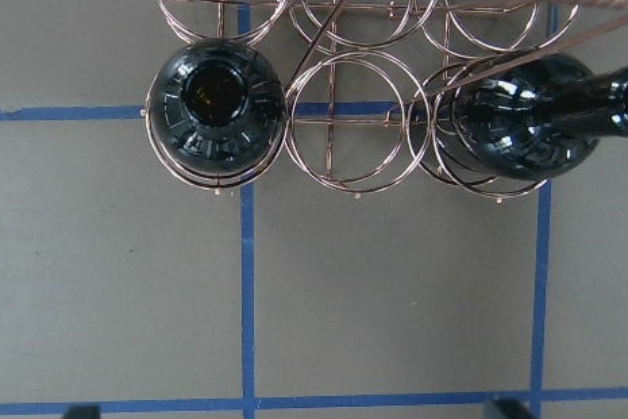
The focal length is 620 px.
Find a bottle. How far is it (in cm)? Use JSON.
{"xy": [216, 112], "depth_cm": 23.4}
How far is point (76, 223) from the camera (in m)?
0.493
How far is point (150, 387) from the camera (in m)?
0.509
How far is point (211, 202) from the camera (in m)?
0.494
